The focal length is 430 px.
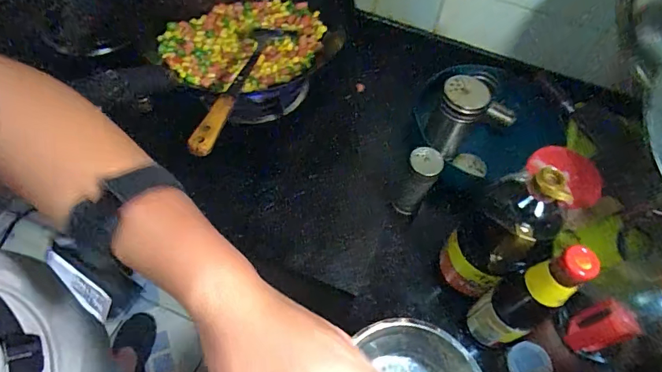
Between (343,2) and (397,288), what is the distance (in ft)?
2.222

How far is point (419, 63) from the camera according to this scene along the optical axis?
36.82 inches

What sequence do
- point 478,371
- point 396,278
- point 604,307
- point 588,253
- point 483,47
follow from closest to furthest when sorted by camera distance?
point 588,253 < point 604,307 < point 478,371 < point 396,278 < point 483,47

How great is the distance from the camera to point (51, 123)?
1.020 feet

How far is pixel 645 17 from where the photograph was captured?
1.912 ft

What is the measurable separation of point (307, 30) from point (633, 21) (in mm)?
526

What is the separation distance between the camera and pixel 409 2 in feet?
2.907

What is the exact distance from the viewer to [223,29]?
2.731ft

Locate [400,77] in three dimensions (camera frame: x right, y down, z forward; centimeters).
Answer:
(15.0, -23.7, 94.5)

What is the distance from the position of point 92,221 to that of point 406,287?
1.677ft

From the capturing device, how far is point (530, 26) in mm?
840

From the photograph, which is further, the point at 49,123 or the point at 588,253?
the point at 588,253

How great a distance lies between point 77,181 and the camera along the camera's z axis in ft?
0.977

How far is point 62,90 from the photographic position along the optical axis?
32.3 centimetres

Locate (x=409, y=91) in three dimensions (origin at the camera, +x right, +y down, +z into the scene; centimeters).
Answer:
(17.3, -20.7, 95.0)

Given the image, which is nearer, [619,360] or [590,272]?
[590,272]

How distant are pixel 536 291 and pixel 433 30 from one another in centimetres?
60.9

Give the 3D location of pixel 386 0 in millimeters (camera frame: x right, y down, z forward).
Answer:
(117, -395, 923)

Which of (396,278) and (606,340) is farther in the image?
(396,278)

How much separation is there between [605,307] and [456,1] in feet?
2.003

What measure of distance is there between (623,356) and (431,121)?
415 millimetres

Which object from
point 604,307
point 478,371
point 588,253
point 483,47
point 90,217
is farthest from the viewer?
point 483,47

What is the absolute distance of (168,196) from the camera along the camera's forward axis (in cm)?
31.4
